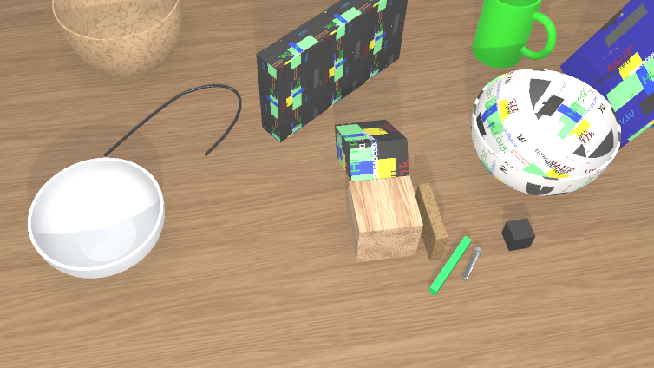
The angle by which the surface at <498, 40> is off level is 90°.
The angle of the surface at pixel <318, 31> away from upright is 90°.
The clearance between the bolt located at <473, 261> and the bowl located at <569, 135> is 7.3 cm.
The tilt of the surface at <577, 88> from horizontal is 86°.
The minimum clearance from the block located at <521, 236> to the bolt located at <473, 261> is 2.9 cm.
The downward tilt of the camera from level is 55°.
